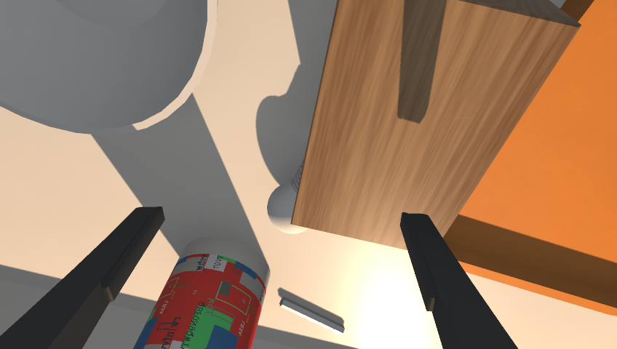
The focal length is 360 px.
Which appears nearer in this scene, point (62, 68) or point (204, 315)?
point (62, 68)

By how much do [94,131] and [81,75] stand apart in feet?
0.10

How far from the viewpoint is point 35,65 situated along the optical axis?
0.15 m

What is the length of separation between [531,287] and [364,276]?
101 millimetres

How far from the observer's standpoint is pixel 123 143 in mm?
210

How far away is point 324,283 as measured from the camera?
0.27m

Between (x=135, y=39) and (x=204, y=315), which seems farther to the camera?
(x=204, y=315)

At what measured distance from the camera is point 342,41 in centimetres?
8.9

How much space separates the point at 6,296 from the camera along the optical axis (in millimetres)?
541

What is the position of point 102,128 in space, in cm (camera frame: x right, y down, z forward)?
(-8.3, -1.9, 14.7)

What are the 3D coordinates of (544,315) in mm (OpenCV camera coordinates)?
(167, 100, 258)

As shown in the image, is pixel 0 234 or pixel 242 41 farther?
pixel 0 234

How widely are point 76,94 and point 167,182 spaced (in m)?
0.08

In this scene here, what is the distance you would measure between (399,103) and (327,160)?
0.03 meters

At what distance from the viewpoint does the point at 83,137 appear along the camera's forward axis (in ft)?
0.69

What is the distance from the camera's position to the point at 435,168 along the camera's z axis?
0.360ft

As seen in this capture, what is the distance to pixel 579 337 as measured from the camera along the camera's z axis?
0.27 m
